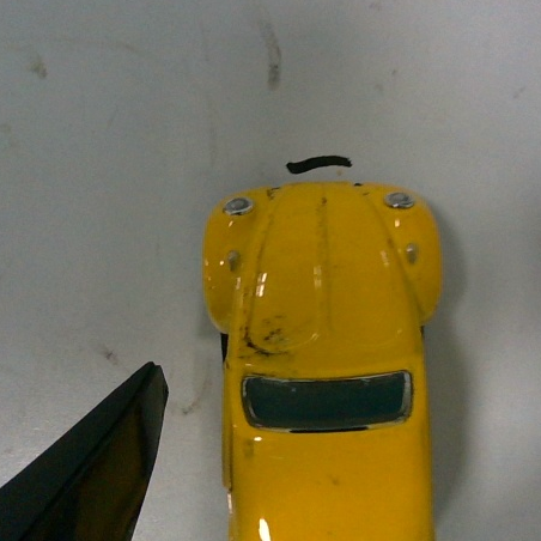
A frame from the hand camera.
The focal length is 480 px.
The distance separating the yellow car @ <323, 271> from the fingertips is 26 millimetres.
